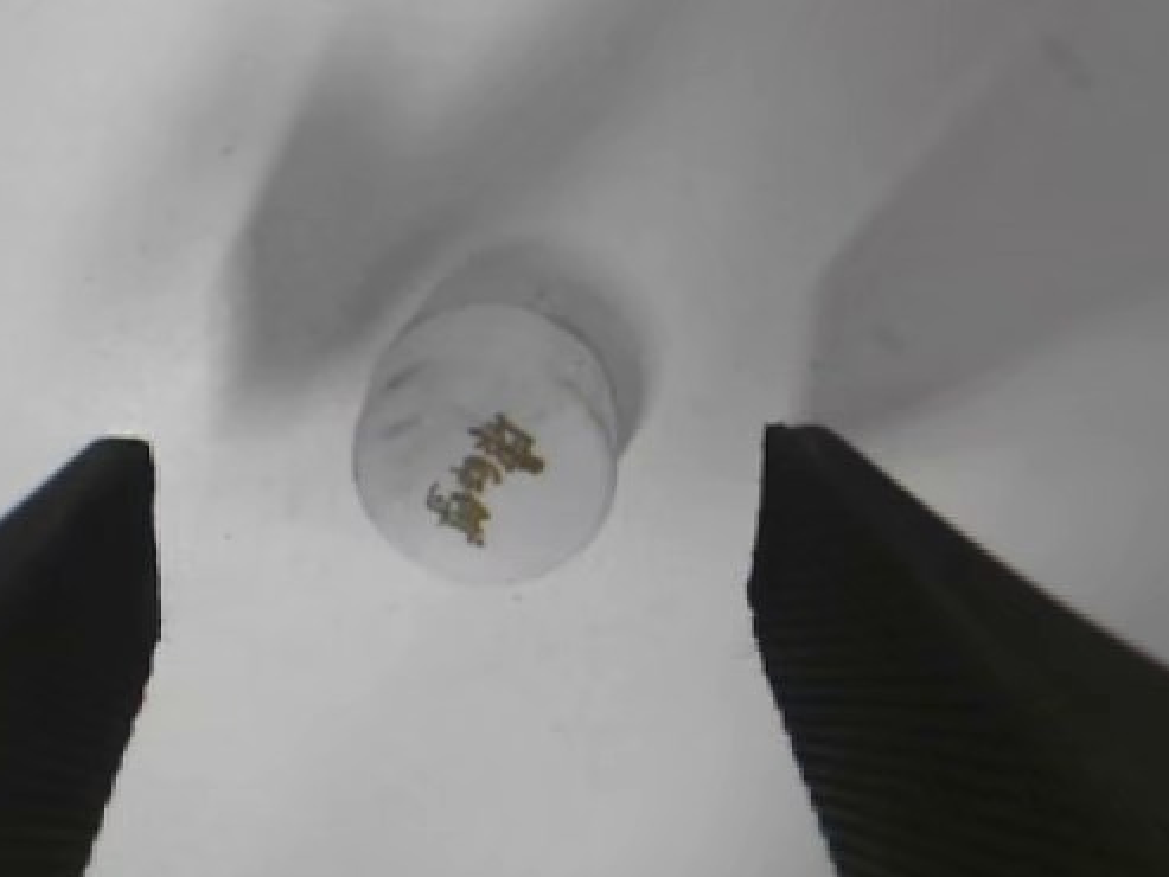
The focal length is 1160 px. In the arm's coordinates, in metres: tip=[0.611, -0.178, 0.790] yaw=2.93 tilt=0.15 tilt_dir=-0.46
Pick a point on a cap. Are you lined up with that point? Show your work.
Cap: pixel (484, 442)
Going straight down, the gripper lands at: (465, 490)
Offset right in the image ≈ 0.003 m
Offset up in the image ≈ 0.007 m
Image right, in the arm's axes = (cos(yaw), sin(yaw)) = (cos(2.93), sin(2.93)) = (-0.978, 0.210)
Image up, in the arm's axes = (-sin(yaw), cos(yaw)) = (-0.210, -0.978)
Move = offset right × image right + offset up × image up = 0.003 × (-0.978, 0.210) + 0.007 × (-0.210, -0.978) = (-0.004, -0.006) m
Target = tip + move = (0.611, -0.178) + (-0.004, -0.006) = (0.607, -0.184) m
Length of the move = √((-0.004)² + (-0.006)²) = 0.007 m
Lined up (within 0.02 m)? 0.007 < 0.02, so yes
